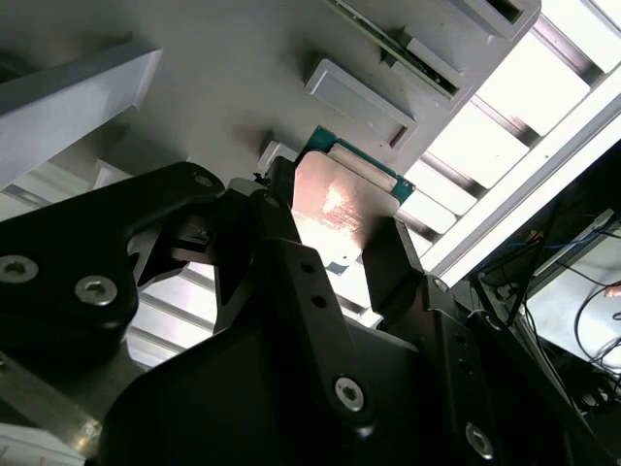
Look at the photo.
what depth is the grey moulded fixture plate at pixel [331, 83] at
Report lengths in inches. about 7.1 inches
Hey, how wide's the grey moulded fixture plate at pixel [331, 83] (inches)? about 0.6 inches
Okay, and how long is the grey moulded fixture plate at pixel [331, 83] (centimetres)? about 5.8 centimetres
